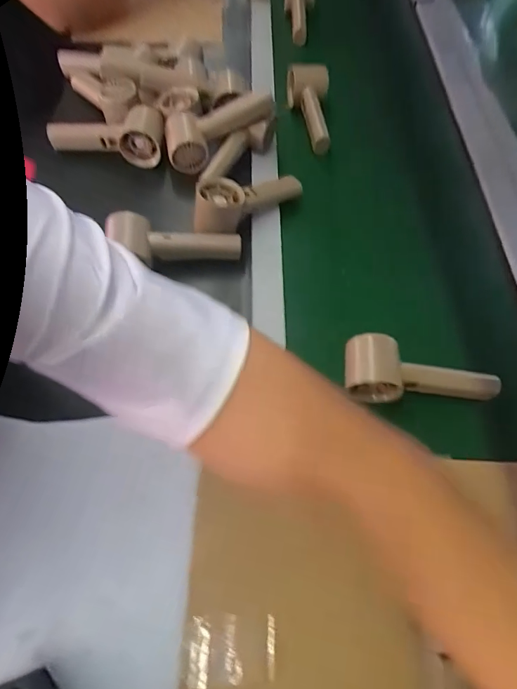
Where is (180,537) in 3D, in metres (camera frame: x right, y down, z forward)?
(-0.069, 0.171, 0.369)

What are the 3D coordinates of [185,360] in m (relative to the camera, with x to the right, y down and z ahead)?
(-0.034, 0.008, 0.192)

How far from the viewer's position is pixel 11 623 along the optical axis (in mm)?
330

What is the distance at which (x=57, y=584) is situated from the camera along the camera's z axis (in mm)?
348

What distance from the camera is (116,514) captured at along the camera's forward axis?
0.38 metres

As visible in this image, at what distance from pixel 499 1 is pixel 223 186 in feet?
3.94

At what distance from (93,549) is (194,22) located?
91.4 centimetres

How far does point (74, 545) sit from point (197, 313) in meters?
0.28

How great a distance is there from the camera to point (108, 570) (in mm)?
357

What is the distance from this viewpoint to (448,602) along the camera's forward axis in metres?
0.20

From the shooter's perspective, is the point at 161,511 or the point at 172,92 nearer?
the point at 161,511

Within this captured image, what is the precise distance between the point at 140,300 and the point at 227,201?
0.36 meters

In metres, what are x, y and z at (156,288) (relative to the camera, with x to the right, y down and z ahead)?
(-0.049, -0.027, 0.200)

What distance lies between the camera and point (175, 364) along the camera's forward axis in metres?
0.19

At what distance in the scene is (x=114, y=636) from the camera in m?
0.34

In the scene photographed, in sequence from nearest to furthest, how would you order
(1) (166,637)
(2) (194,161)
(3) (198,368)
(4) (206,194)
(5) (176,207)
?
(3) (198,368) → (1) (166,637) → (4) (206,194) → (2) (194,161) → (5) (176,207)

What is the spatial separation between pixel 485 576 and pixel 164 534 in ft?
0.87

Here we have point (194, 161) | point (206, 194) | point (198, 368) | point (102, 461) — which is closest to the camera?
point (198, 368)

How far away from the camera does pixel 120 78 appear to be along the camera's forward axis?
1.885 ft

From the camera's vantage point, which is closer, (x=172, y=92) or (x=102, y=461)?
(x=102, y=461)

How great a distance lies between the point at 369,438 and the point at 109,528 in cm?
27.0

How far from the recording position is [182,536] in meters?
0.37

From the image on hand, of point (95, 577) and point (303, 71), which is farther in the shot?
point (303, 71)
